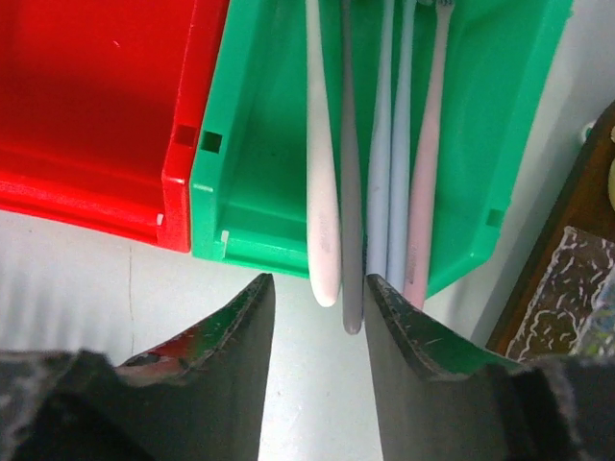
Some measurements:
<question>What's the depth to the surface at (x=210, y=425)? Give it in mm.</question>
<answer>64mm.</answer>
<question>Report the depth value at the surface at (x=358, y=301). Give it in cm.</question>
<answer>18.4cm.</answer>
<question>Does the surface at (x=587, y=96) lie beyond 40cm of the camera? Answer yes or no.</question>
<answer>No.</answer>
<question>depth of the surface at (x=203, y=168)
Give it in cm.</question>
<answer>14.8cm.</answer>
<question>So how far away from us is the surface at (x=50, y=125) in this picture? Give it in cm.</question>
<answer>21.4cm.</answer>
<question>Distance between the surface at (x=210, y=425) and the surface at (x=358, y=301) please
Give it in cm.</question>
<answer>12.7cm.</answer>
